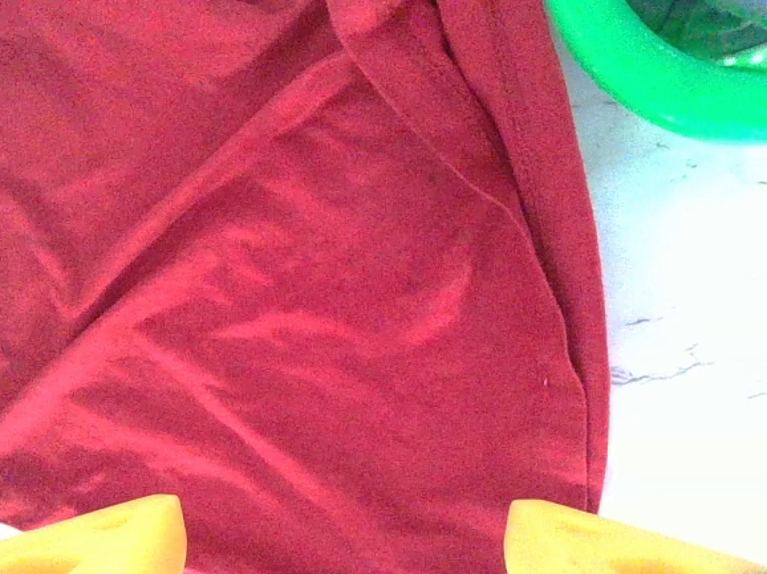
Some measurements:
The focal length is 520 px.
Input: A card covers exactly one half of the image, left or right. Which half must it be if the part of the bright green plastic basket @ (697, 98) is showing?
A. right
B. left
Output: B
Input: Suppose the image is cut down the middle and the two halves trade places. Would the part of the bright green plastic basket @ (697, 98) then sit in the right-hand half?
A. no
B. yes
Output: A
